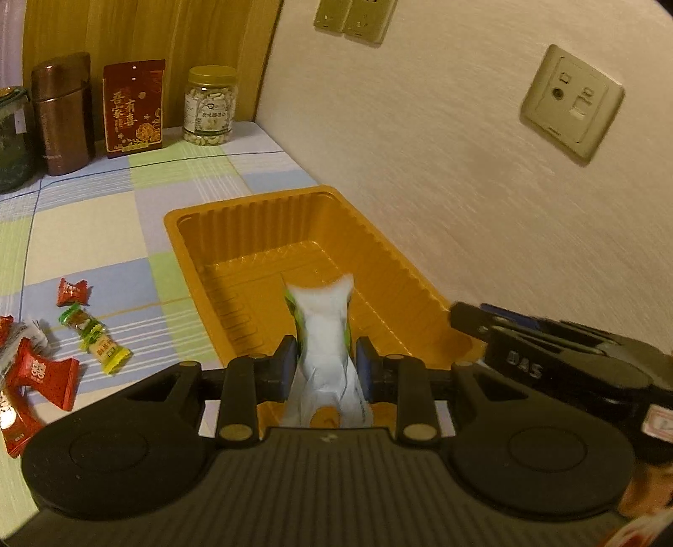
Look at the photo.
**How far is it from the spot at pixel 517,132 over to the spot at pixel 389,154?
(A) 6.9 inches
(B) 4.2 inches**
A

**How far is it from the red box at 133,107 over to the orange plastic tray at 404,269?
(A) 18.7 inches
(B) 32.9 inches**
A

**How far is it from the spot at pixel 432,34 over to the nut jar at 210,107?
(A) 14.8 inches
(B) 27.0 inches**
A

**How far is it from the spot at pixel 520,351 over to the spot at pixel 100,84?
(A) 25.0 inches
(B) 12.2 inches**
A

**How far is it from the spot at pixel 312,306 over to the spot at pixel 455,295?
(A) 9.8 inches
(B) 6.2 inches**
A

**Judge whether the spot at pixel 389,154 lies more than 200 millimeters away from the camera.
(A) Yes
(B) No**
A

